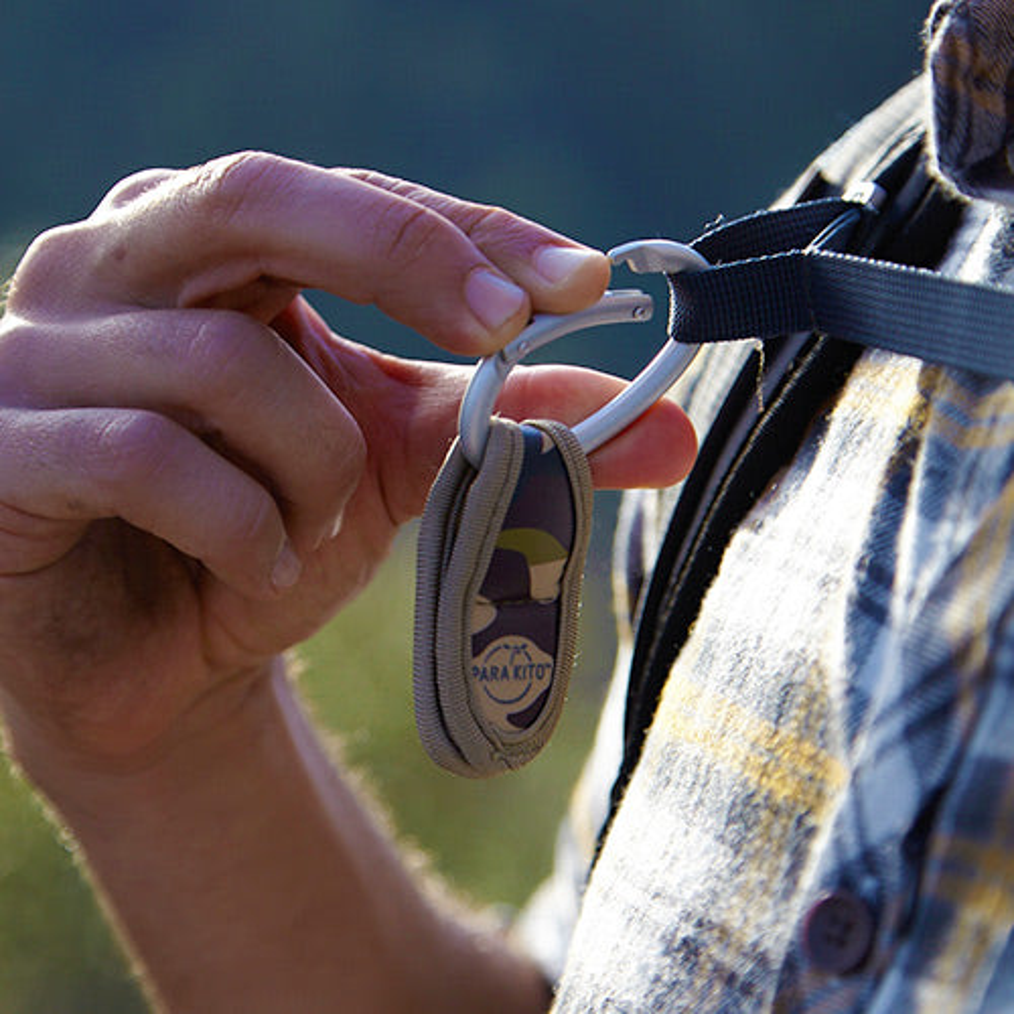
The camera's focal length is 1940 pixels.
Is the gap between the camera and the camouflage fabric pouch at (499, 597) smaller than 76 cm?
yes
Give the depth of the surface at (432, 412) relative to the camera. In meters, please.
I'd estimate 0.389 m.
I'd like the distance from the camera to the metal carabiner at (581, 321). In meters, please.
Its depth is about 0.341 m.
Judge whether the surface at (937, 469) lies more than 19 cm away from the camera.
yes
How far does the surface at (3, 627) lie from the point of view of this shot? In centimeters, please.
Roughly 38.0 cm.
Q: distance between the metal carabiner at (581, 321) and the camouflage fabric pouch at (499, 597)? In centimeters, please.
Around 5.1 cm.
